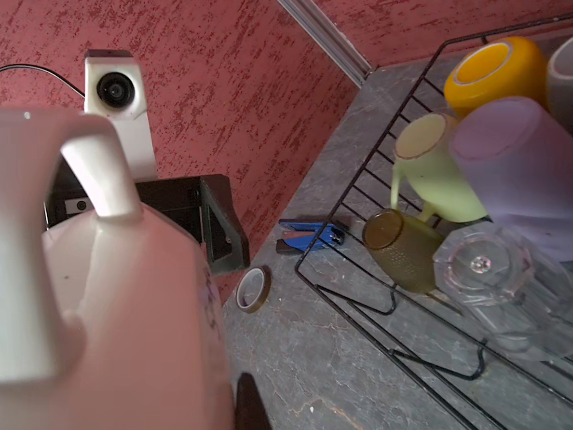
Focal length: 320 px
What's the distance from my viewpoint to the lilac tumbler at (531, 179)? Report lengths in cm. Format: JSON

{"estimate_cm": 28.3}

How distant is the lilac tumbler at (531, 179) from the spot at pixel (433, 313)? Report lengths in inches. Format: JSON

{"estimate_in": 7.3}

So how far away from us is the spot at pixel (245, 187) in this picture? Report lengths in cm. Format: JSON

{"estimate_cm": 77.0}

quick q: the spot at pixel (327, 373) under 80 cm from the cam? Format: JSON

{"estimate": true}

